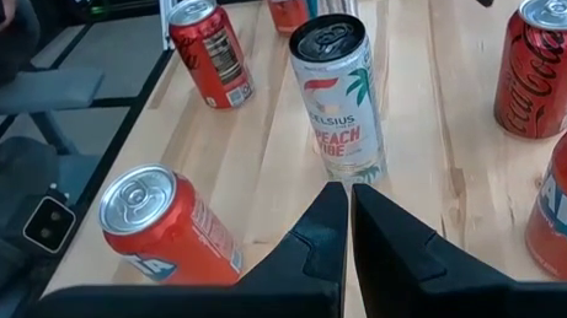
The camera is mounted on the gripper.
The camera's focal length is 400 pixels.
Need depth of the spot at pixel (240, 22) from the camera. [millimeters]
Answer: The spot at pixel (240, 22) sits about 624 mm away.
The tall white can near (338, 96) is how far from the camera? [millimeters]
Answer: It's roughly 278 mm from the lens.
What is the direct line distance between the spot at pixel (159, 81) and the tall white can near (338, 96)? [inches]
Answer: Looks like 14.7 in.
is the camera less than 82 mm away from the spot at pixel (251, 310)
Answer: yep
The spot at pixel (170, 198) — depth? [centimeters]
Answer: About 26.8 cm from the camera.
